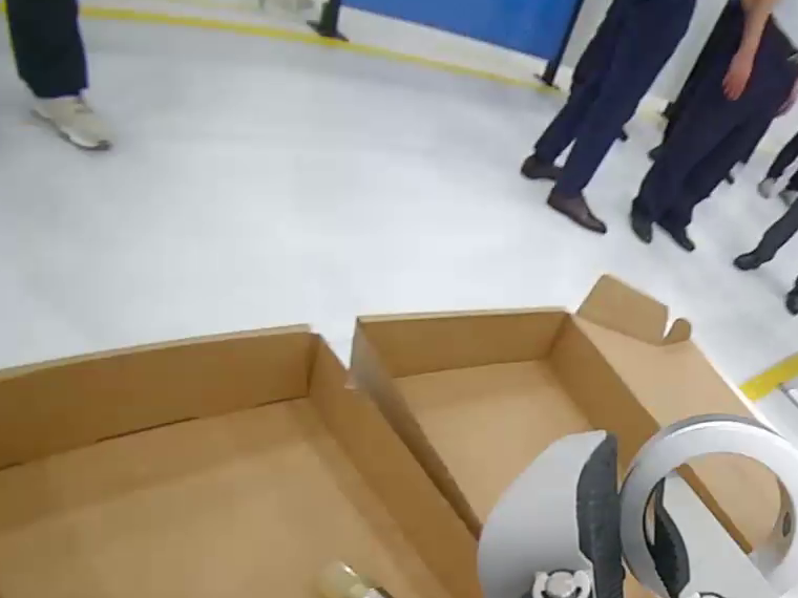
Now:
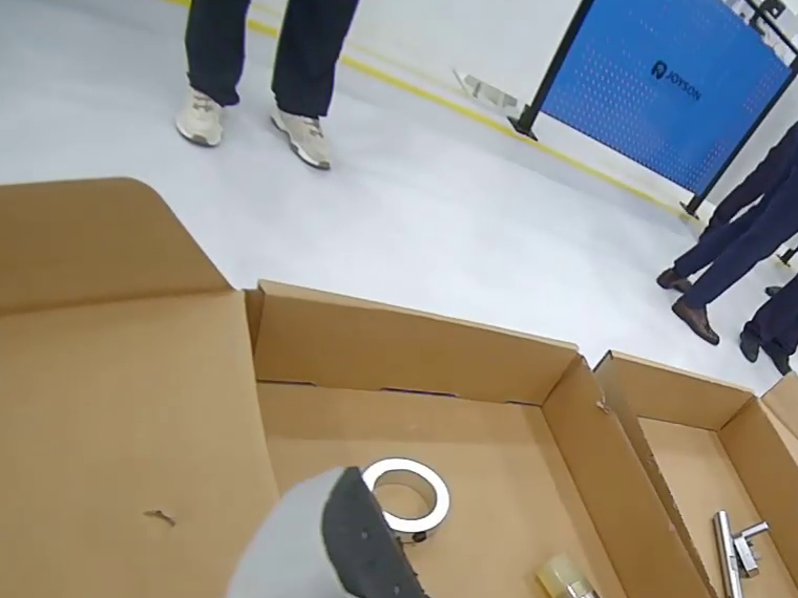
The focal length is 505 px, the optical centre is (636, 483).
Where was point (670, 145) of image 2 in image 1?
[506, 8]
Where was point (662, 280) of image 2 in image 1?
[527, 171]
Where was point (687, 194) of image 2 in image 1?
[539, 62]
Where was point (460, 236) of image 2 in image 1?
[280, 181]
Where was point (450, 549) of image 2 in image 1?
[205, 590]
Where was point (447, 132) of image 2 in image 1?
[237, 60]
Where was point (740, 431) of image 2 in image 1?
[565, 353]
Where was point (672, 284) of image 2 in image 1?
[540, 174]
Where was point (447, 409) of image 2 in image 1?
[185, 436]
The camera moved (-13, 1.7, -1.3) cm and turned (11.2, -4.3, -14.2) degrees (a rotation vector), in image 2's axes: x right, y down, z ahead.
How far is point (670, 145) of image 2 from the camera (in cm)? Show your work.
Same point in image 1: (506, 8)
Lens distortion: too large to triangulate
Estimated depth: about 303.7 cm
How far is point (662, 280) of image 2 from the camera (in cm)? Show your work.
Same point in image 1: (527, 171)
Lens distortion: too large to triangulate
Estimated depth: about 243.0 cm
